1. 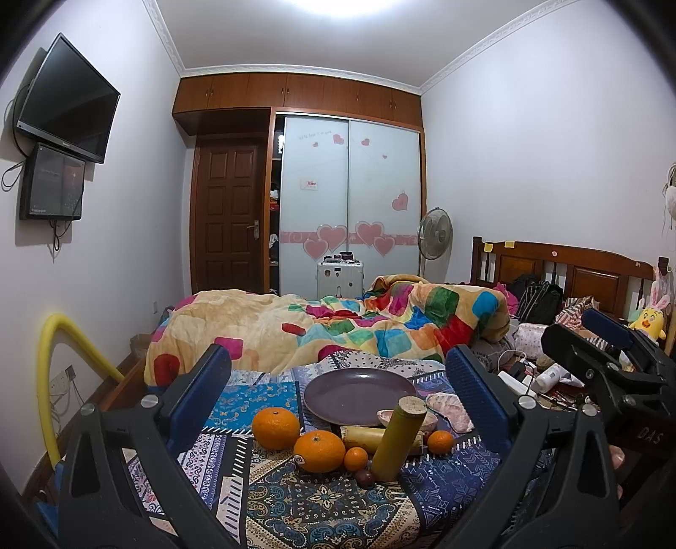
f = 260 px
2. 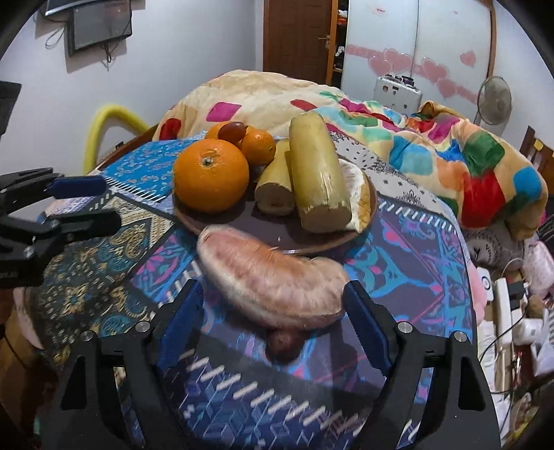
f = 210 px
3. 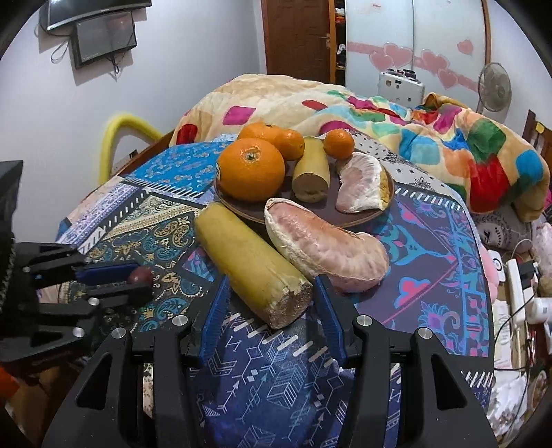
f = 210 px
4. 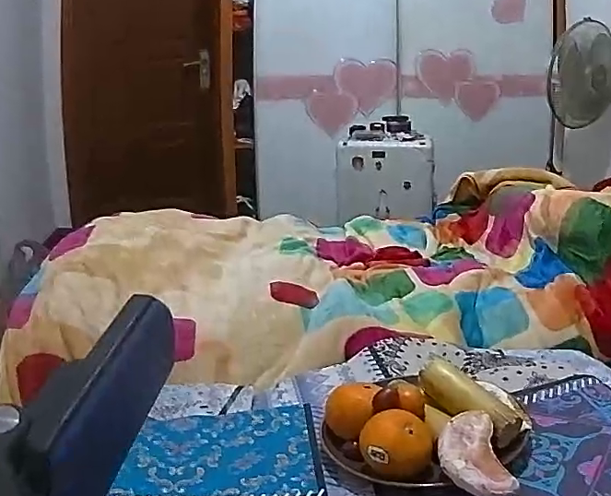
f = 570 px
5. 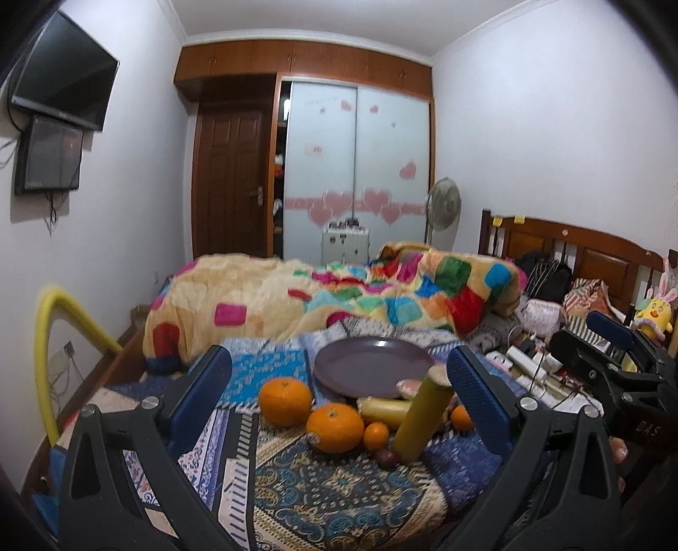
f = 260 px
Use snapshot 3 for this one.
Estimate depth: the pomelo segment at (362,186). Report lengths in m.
0.18
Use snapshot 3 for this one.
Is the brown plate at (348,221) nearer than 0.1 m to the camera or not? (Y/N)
N
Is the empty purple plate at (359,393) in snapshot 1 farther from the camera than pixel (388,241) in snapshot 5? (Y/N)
N
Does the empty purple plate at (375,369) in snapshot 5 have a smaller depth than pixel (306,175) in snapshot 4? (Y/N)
Y
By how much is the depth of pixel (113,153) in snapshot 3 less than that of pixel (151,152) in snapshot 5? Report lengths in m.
0.58
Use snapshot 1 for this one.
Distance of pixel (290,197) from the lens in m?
2.22
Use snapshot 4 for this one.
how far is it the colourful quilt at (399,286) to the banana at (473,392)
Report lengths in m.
0.52
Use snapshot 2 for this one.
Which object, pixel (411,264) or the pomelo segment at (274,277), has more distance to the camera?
pixel (411,264)
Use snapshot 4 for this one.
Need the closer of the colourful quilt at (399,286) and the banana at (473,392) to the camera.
banana
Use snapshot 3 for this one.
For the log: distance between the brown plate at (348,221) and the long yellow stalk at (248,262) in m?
0.09
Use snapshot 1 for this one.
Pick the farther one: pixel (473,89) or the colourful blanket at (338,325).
pixel (473,89)
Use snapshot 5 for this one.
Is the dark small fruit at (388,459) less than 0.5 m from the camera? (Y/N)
Y
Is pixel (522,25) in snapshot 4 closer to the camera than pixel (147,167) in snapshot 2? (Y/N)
N
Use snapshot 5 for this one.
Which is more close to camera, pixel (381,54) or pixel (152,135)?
pixel (152,135)
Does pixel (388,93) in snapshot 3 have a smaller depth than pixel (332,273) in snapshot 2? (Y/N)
N
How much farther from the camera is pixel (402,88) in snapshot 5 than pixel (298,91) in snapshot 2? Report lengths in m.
1.37
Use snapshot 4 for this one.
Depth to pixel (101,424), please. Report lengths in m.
0.10
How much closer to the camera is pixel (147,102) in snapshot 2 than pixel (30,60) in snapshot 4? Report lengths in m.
1.41
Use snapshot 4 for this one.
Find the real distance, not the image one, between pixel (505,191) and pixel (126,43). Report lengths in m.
2.23
